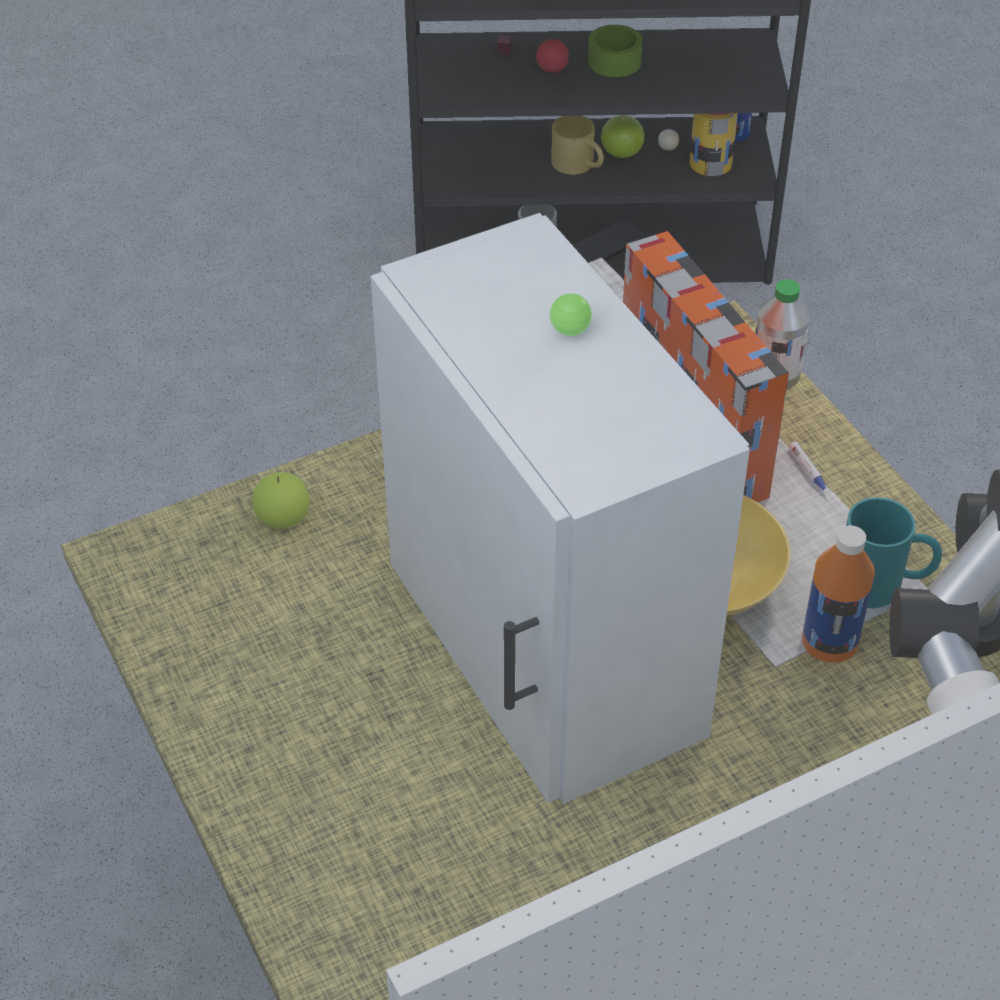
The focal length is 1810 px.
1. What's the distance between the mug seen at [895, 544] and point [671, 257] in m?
0.45
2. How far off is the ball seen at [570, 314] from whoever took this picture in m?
1.71
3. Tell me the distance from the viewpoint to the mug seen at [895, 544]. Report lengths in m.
1.99
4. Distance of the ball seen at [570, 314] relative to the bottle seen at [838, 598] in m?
0.47
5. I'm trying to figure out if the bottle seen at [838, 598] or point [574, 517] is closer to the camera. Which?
point [574, 517]
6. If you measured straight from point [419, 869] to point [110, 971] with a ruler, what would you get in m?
0.86
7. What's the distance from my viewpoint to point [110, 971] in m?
2.51
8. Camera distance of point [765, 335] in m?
2.27
